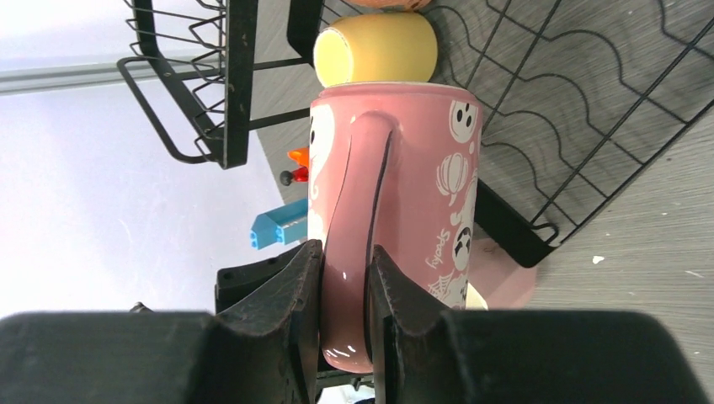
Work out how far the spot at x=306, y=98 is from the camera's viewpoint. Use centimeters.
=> 60.9 cm
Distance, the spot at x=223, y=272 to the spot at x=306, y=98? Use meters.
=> 0.420 m
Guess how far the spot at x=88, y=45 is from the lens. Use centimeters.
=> 63.1 cm
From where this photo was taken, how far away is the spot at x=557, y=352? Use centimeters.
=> 3.1 cm
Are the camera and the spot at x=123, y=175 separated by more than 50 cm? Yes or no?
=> yes
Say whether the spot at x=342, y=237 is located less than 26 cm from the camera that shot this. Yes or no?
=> yes
